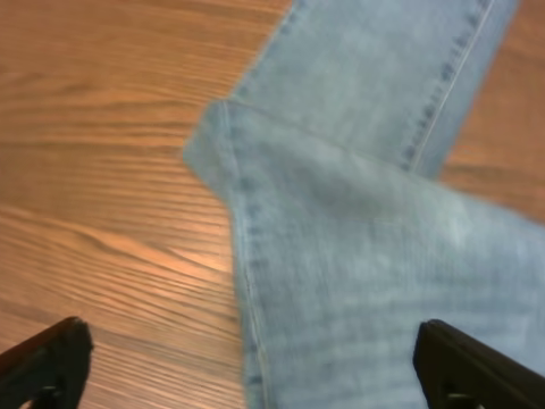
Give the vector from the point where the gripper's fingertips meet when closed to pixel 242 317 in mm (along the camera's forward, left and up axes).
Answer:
(183, 17, -51)

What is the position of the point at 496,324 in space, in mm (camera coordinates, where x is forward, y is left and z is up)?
(273, -161, -86)

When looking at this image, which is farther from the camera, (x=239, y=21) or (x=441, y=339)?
(x=239, y=21)

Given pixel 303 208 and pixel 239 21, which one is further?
pixel 239 21

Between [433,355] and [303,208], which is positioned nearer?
[433,355]

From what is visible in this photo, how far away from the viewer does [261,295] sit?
0.28 metres

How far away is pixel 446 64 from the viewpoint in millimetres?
302

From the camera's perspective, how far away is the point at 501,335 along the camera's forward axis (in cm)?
27.2

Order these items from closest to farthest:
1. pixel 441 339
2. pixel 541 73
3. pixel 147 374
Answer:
1. pixel 441 339
2. pixel 147 374
3. pixel 541 73

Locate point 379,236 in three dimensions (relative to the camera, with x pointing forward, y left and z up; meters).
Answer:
(0.284, -0.081, -0.024)

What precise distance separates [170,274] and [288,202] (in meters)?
0.11

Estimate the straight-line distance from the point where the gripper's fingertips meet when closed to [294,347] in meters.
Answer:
0.19

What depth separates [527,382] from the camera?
0.209 feet

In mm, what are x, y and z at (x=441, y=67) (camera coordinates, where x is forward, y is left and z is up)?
(301, -135, 110)

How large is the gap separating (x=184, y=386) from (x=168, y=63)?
0.26 metres

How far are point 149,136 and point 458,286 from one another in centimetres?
26.6

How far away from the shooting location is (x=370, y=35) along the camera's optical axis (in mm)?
307

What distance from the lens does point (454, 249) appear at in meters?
0.28

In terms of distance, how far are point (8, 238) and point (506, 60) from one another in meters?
0.43

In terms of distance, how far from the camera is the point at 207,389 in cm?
27.1

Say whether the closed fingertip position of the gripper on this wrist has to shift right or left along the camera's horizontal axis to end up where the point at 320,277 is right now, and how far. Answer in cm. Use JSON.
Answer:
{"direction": "right", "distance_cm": 4.2}

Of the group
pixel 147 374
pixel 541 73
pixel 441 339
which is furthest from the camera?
pixel 541 73

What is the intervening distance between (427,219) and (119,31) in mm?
301

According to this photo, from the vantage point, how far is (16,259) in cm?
28.8

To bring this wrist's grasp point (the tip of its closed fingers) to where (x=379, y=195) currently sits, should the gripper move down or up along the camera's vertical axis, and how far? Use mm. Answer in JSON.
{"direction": "up", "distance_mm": 41}

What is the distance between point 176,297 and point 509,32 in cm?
33.8

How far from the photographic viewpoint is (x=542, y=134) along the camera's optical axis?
0.29 m
